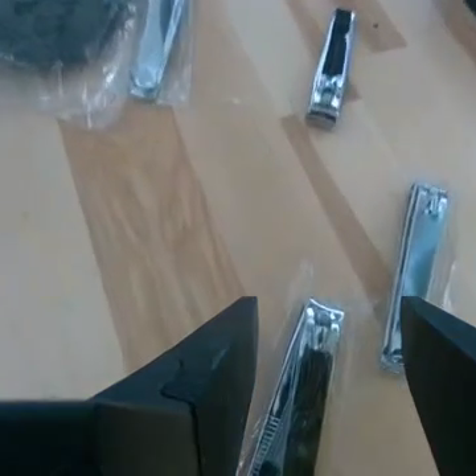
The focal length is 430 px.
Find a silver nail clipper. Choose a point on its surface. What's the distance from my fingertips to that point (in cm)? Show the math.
Where the fingertips would meet: at (336, 316), depth ≈ 11.0 cm
Silver nail clipper: at (288, 436), depth ≈ 13.9 cm
Ahead = object depth − fingertip depth = 13.9 − 11.0 = 2.9 cm
Right of the fingertips ≈ -1.3 cm
Down from the fingertips ≈ 4.5 cm
Total distance = √(ahead² + right² + down²) = √(2.9² + (-1.3)² + 4.5²) = 5.5 cm
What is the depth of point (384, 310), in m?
0.166
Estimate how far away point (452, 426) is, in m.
0.078
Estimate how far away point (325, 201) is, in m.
0.181
